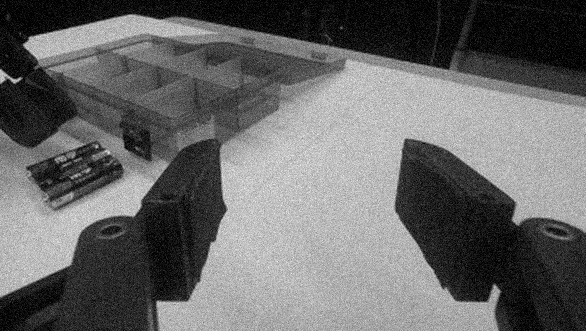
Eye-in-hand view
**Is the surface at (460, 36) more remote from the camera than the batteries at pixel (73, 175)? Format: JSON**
{"estimate": true}

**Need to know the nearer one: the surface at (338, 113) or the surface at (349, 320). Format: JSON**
{"estimate": "surface at (349, 320)"}

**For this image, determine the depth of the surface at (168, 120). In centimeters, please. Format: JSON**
{"estimate_cm": 22.7}

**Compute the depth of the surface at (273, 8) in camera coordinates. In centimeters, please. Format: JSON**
{"estimate_cm": 153.8}

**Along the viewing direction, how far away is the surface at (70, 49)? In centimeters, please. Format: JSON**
{"estimate_cm": 46.3}

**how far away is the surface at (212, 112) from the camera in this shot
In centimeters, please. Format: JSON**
{"estimate_cm": 25.0}

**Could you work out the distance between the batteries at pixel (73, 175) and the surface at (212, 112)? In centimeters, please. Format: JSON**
{"estimate_cm": 9.9}

